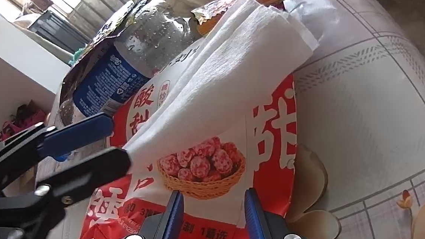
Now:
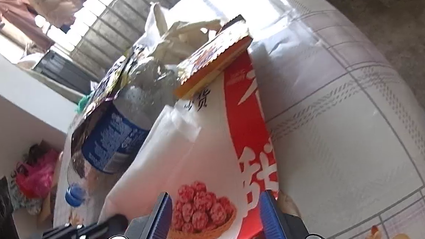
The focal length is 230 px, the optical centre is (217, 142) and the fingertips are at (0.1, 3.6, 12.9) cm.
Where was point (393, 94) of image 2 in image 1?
[418, 66]
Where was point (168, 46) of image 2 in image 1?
out of view
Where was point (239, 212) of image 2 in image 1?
[248, 163]
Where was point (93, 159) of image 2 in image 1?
[83, 105]
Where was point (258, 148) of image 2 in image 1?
[278, 93]
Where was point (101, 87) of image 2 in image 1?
[102, 30]
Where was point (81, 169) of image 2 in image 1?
[69, 117]
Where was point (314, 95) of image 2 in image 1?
[340, 53]
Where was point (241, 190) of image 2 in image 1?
[252, 137]
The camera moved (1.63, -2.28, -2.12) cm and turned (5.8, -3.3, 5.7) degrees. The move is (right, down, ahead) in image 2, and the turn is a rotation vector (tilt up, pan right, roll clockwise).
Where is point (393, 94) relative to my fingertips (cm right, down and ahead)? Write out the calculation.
Match in image 1: (418, 66)
Lens distortion: too large to triangulate
Depth ~ 12.8 cm
Right of the camera ~ 12.7 cm
Down from the camera ~ -3.5 cm
Offset = (right, down, depth) - fingertips = (12.7, -3.5, 12.8) - (0.1, 3.6, 12.9) = (12.6, -7.1, -0.1) cm
Between the fingers? no
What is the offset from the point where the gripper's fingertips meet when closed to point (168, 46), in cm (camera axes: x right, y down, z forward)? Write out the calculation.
Match in image 1: out of view, so can't triangulate
Depth ~ 25.8 cm
Right of the camera ~ -6.0 cm
Down from the camera ~ -11.7 cm
Offset = (right, down, depth) - fingertips = (-6.0, -11.7, 25.8) - (0.1, 3.6, 12.9) = (-6.1, -15.3, 12.9) cm
Between the fingers? no
